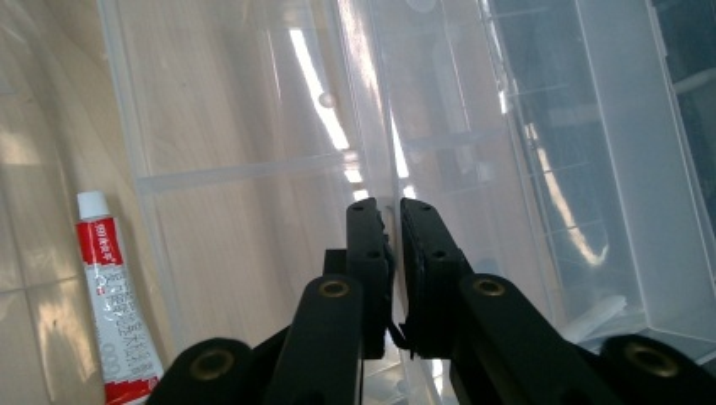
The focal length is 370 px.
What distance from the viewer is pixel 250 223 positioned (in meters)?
0.270

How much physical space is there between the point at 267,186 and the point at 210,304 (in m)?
0.093

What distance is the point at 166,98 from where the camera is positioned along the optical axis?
0.258 metres

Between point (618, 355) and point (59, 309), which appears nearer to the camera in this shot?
point (618, 355)

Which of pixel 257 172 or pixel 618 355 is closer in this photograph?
pixel 618 355

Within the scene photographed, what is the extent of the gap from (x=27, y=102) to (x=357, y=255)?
266mm

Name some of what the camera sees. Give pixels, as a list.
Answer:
- lid [380,127]

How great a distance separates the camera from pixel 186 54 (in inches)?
10.48

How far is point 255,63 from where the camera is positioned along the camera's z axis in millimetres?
283

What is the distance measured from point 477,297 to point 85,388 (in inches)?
10.44

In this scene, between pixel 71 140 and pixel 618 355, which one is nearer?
pixel 618 355

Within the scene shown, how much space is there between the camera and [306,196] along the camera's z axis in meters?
0.287

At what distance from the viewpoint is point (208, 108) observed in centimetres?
26.8

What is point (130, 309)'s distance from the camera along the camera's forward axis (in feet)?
0.733

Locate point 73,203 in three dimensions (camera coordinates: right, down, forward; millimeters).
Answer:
(-181, 1, 233)

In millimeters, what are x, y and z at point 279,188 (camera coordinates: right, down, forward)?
(-59, -11, 280)

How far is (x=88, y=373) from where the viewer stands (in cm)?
22.7

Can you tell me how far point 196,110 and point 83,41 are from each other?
0.268 feet
